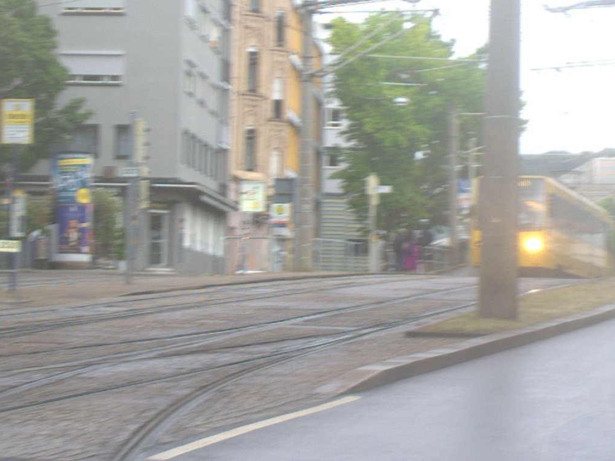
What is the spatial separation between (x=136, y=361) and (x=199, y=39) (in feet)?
192

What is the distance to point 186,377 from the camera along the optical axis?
1823 cm

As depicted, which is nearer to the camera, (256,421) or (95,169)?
(256,421)

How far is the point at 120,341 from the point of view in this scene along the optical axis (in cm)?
2338

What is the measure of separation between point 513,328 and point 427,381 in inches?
244

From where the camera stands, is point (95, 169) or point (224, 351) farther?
point (95, 169)

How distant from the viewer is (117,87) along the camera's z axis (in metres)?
78.2

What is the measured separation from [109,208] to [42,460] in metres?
57.7

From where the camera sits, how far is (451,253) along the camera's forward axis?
69.1m

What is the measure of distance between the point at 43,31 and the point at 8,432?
2336 inches

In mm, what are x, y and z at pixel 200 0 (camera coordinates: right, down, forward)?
(-4021, -8596, 78109)

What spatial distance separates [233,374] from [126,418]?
13.6 ft

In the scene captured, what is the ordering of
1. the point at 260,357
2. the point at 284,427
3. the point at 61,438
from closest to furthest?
1. the point at 61,438
2. the point at 284,427
3. the point at 260,357

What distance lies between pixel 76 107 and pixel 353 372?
2380 inches

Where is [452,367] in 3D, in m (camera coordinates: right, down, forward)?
(1.38, 1.30, 19.92)

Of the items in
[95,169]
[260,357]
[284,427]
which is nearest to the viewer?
[284,427]

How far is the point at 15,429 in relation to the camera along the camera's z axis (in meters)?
13.6

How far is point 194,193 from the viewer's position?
7777 cm

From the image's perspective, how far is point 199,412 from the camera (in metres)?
15.2

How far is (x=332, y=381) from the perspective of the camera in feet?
58.5

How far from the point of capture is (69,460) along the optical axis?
12.1m

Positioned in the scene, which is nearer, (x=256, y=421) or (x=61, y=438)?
(x=61, y=438)

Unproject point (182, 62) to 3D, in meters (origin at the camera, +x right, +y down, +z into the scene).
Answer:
(-4.70, -6.27, 78.03)
